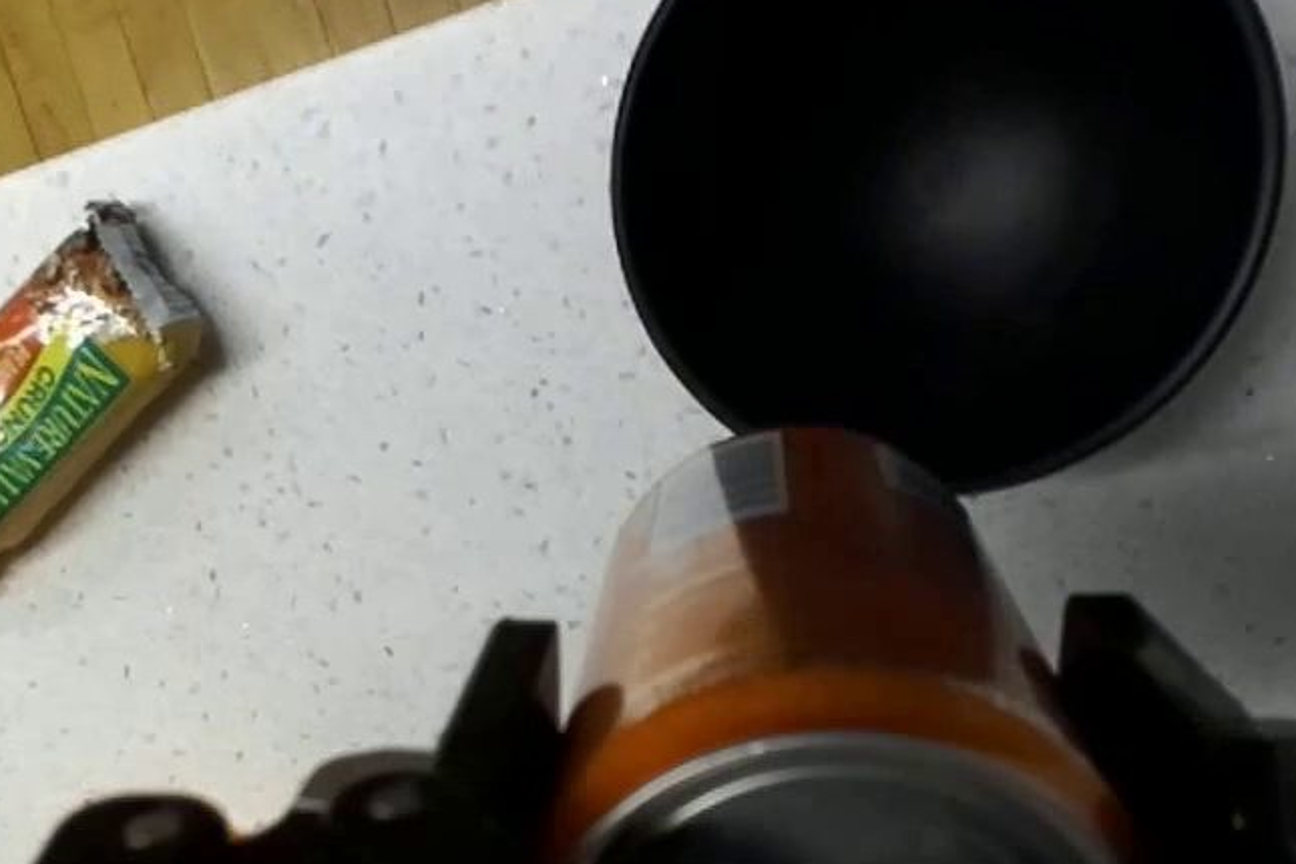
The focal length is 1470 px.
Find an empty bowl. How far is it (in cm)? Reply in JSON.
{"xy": [943, 161], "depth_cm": 33.2}
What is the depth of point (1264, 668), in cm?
34.3
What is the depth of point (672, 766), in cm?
12.4
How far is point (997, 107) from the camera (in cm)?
32.6
